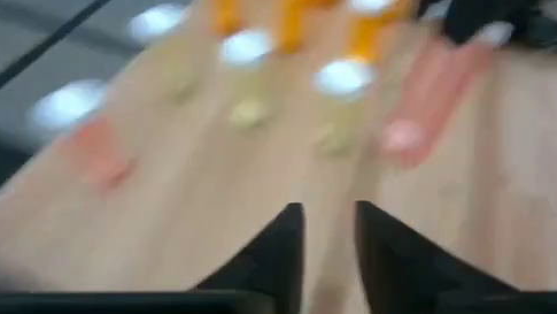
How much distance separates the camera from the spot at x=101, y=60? It's 182.1cm away.
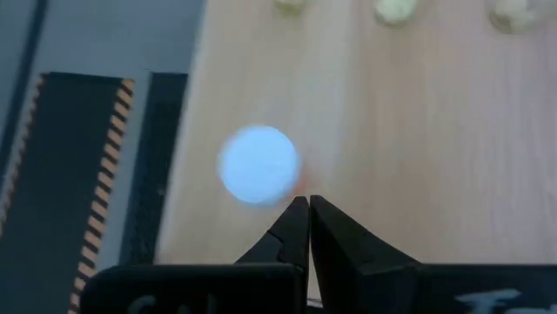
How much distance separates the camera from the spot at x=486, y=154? It's 14.0cm away.
